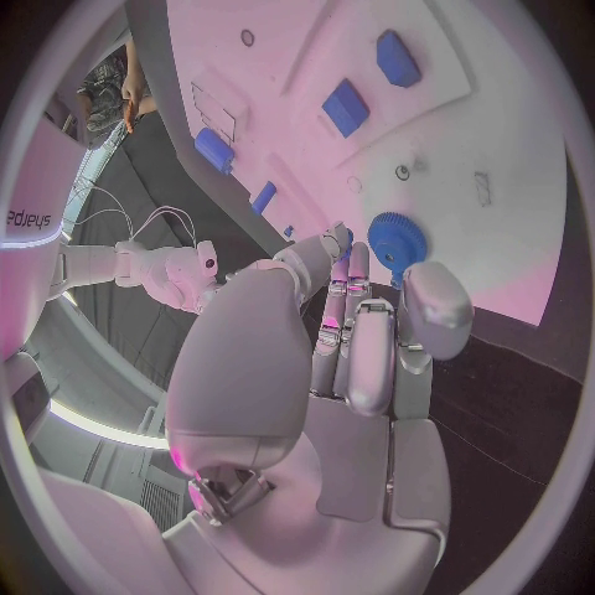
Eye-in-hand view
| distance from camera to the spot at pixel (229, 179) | 0.324 m. |
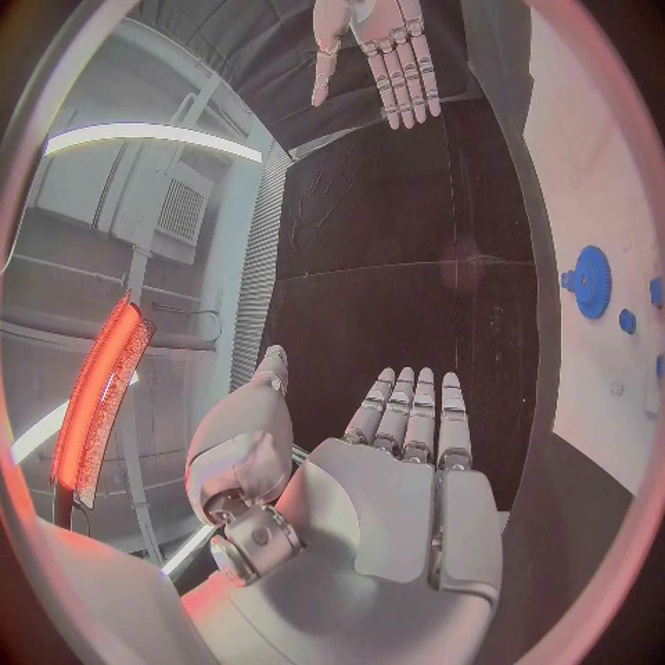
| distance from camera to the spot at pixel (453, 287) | 0.650 m. |
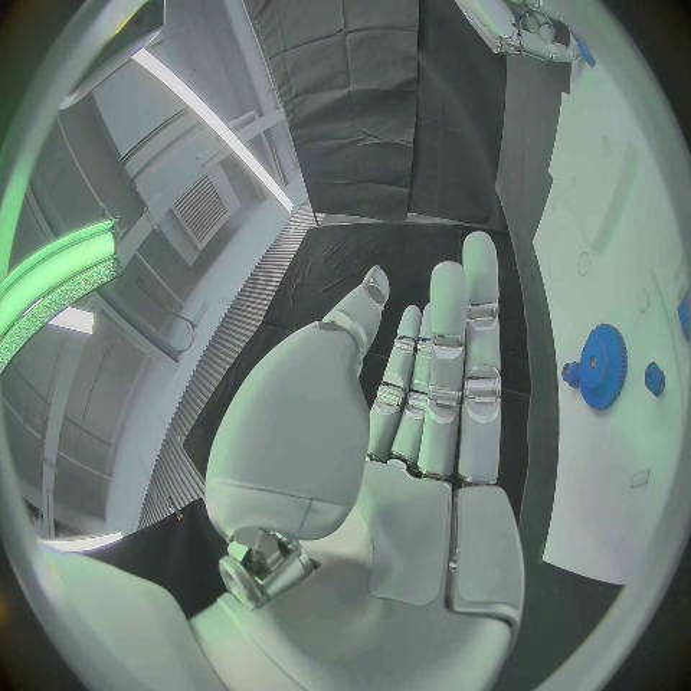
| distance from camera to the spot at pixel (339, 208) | 1.324 m. |
